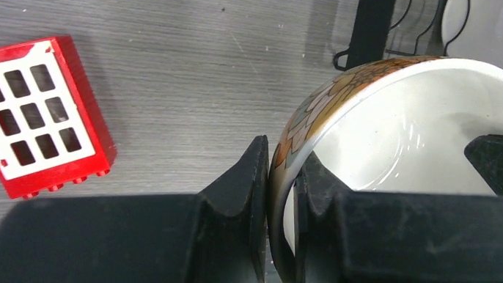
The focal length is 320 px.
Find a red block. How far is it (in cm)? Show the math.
Position in the image: (42, 134)
Edge pixels: (13, 45), (60, 187)
Apparent size = √((60 - 13)² + (187 - 45)²) = 150 px
True size ≈ 9.8 cm
Distance from the camera = focal length · true size / apparent size = 320 · 9.8 / 150 = 20.9 cm
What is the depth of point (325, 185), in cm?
8.9
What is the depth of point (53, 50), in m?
0.199
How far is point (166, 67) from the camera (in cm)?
25.3
